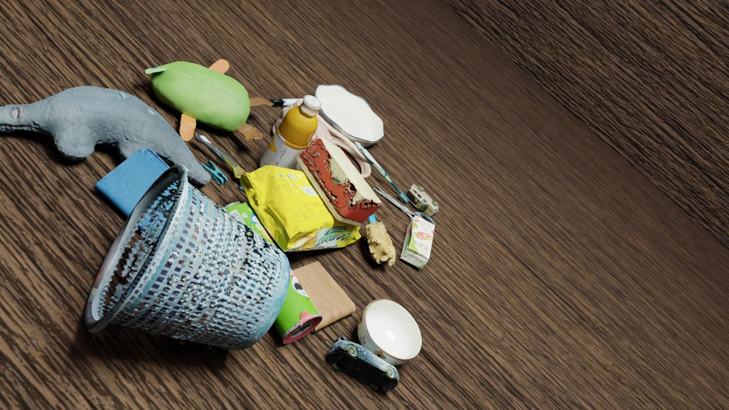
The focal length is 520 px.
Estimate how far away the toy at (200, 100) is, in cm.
104.1
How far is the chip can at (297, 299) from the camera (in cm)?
83.2
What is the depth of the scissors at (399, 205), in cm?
122.8
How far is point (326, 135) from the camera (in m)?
1.12
